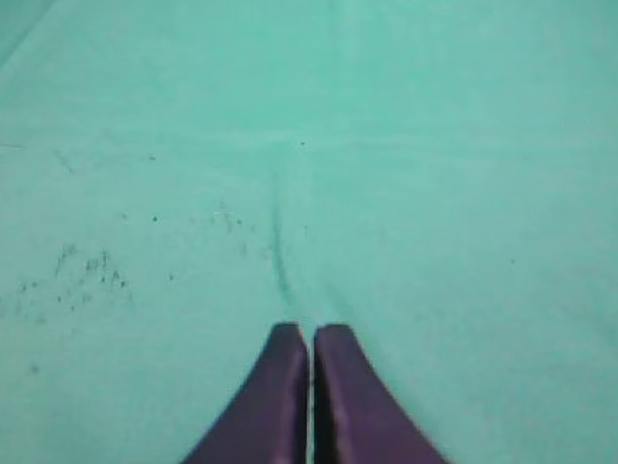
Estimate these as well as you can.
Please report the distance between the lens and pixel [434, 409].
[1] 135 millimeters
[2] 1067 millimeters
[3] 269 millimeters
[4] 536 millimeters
[3] 269 millimeters
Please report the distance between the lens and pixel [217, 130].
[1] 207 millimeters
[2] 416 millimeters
[2] 416 millimeters
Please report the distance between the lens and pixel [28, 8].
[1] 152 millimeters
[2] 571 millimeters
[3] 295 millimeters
[2] 571 millimeters
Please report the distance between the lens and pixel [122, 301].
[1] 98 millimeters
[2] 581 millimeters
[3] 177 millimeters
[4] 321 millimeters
[4] 321 millimeters
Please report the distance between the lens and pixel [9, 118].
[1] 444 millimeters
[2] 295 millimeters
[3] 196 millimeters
[1] 444 millimeters
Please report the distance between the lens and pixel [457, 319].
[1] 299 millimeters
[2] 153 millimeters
[1] 299 millimeters
